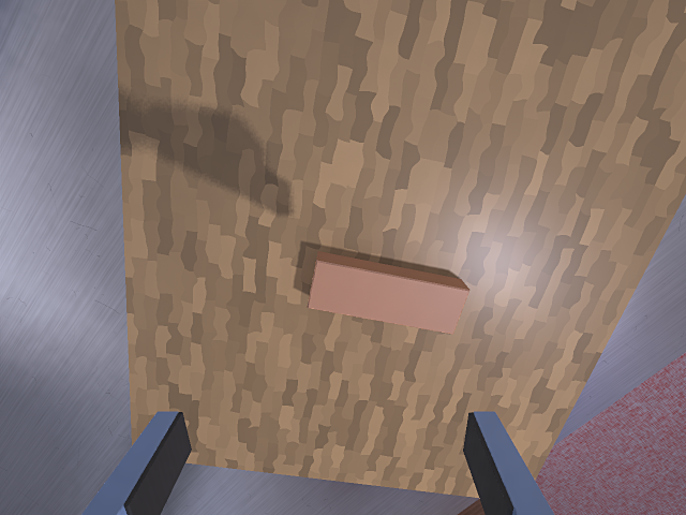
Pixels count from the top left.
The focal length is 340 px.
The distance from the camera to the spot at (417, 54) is two hundred five millimetres.
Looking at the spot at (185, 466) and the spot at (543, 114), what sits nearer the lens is the spot at (543, 114).
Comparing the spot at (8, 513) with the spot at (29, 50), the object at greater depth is the spot at (8, 513).
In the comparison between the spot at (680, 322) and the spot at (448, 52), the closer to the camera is the spot at (448, 52).
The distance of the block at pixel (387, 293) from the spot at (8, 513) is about four hundred forty millimetres.
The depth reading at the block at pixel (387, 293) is two hundred thirty-seven millimetres.
